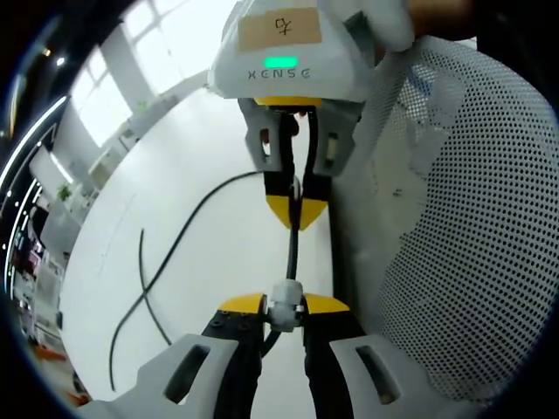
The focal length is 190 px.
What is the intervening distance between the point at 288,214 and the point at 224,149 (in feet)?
1.143

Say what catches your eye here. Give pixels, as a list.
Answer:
- black cable (293, 244)
- small white cable gland (285, 296)

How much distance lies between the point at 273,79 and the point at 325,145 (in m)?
0.079

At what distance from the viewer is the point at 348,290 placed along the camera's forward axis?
0.189 metres

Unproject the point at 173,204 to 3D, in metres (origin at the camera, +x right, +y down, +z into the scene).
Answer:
(-0.239, -0.015, 0.355)

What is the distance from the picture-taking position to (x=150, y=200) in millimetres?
399

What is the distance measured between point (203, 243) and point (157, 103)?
1716 mm

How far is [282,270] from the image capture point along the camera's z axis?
216 mm

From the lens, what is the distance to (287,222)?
0.166m

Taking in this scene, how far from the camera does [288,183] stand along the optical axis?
0.144 m

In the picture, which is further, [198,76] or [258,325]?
[198,76]

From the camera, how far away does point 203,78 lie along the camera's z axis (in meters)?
1.825

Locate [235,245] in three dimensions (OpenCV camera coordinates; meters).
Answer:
(-0.067, 0.048, 0.254)

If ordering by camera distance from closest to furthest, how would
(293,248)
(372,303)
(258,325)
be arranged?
(258,325)
(293,248)
(372,303)

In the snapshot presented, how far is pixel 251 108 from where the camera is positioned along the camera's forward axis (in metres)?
0.109

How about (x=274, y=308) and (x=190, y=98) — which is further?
(x=190, y=98)

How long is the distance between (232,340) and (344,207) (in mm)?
219

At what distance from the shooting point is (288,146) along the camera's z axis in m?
0.135
